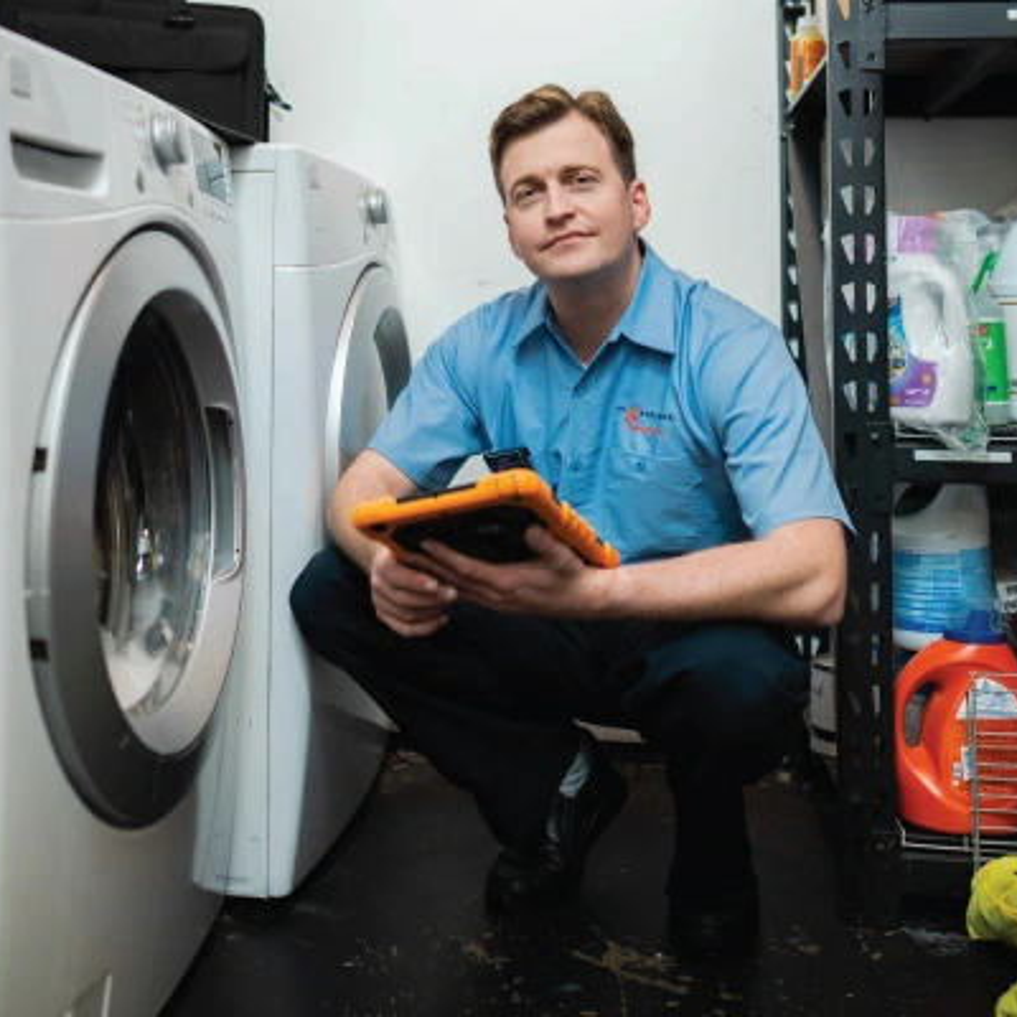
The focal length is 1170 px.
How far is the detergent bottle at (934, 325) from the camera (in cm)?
145.3
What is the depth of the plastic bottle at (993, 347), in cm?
147.3
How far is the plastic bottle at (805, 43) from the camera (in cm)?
172.4
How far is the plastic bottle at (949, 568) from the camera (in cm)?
157.7
